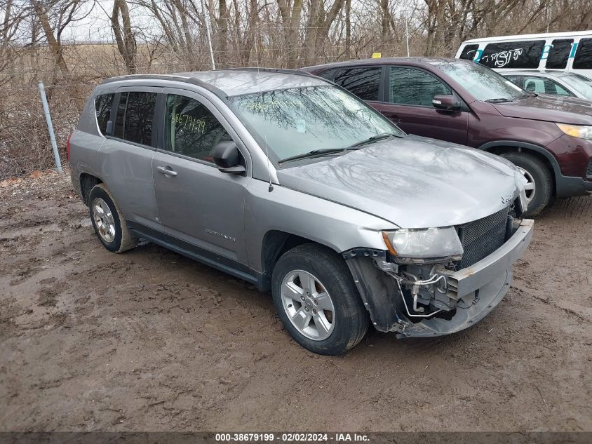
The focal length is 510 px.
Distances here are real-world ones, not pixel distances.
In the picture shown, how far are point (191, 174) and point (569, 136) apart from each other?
4.13 metres

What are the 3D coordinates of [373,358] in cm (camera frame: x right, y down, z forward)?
(53, 93, 349)

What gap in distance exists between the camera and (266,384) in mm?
3283

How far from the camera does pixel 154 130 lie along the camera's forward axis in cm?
449

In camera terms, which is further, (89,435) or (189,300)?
(189,300)

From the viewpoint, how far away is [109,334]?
13.0 feet

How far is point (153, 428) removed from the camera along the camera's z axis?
2.95 meters

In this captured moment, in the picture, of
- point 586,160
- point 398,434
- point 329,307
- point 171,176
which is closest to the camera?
point 398,434

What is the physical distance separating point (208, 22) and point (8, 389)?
961 cm

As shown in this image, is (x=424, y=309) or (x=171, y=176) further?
(x=171, y=176)

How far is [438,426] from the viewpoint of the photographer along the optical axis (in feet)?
9.32

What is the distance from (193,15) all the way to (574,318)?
11258 mm

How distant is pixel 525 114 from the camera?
19.2ft

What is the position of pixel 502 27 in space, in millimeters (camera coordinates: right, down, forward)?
(7715, -7257, 19115)

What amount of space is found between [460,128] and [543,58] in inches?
224

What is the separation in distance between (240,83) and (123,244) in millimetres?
2216

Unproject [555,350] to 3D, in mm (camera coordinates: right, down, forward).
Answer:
(1750, 867, 3456)

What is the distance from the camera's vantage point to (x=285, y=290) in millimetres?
3594

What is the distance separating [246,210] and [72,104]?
7.46 meters

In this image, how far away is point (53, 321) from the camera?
4.20 meters

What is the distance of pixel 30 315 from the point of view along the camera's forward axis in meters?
4.33

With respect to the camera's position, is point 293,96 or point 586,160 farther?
point 586,160

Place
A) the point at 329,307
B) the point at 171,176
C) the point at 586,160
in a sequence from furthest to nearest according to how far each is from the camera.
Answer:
the point at 586,160, the point at 171,176, the point at 329,307
